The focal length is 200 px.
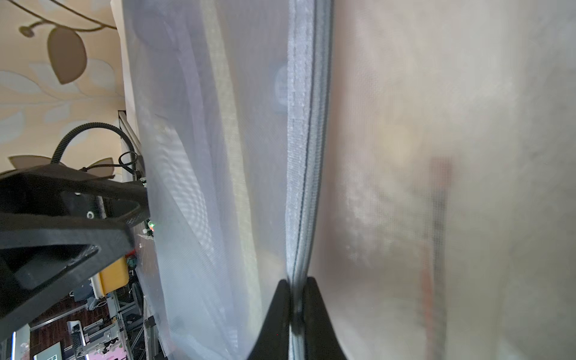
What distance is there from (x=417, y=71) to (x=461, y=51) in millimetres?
13

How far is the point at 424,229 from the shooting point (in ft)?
0.284

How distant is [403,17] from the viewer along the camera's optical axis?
0.073 m

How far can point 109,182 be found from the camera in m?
0.161

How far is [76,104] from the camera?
1.708 ft

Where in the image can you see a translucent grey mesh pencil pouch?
[303, 140]

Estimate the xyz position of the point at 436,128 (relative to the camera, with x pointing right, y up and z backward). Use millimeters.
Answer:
(54, 17, -75)

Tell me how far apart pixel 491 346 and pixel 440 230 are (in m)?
0.046

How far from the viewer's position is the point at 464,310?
0.083 metres

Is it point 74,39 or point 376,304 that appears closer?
point 376,304

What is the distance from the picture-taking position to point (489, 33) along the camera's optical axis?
0.206ft

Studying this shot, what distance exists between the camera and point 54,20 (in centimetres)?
43.2

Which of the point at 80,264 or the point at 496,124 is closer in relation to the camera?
the point at 496,124

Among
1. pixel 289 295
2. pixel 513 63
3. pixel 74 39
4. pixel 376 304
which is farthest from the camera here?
pixel 74 39

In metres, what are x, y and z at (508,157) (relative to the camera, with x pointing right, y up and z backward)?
(0.070, 0.006, -0.065)

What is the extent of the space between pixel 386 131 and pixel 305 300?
0.237 feet

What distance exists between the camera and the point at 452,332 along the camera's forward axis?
0.087 metres
